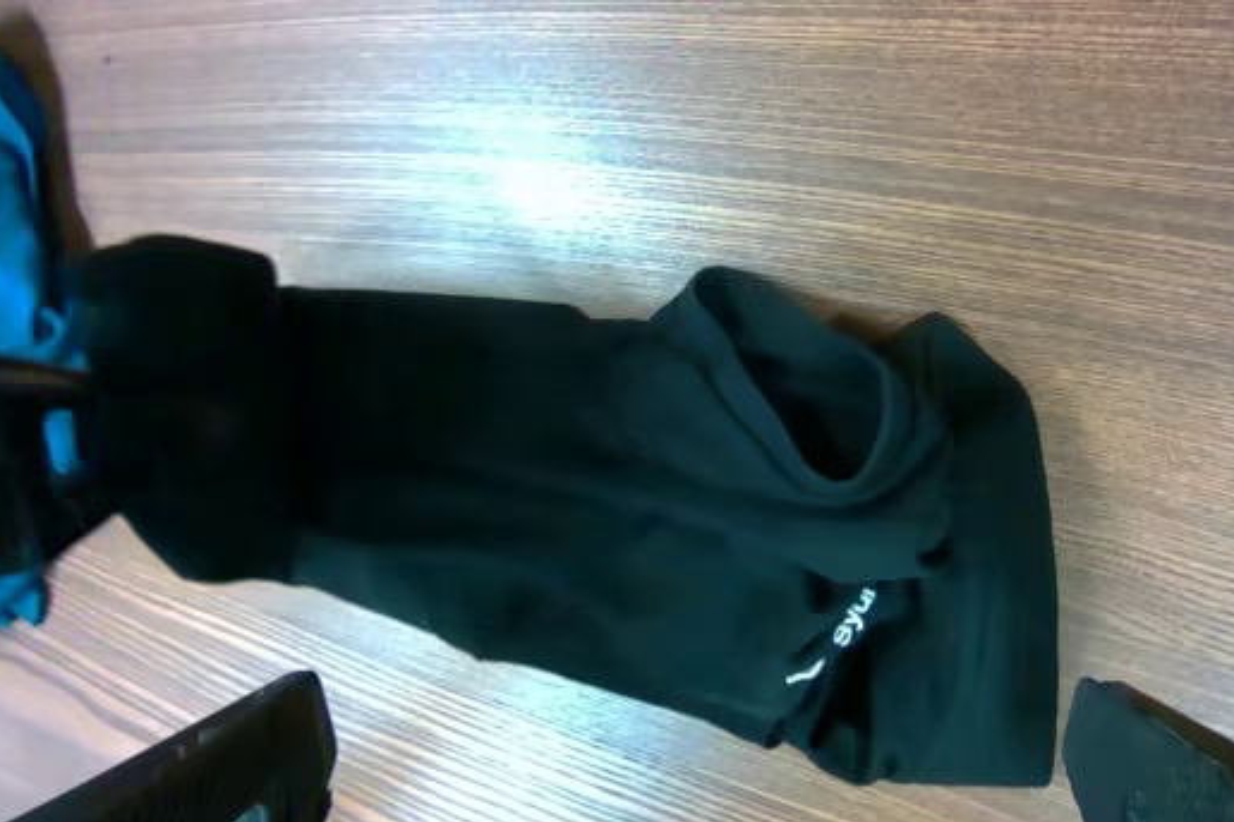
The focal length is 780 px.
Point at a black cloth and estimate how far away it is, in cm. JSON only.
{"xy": [700, 504], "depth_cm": 32.7}
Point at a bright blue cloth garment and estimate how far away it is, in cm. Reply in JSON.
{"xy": [13, 315], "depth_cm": 46.0}
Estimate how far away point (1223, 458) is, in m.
0.280
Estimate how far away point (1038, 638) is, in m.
0.291
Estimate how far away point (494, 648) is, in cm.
38.1
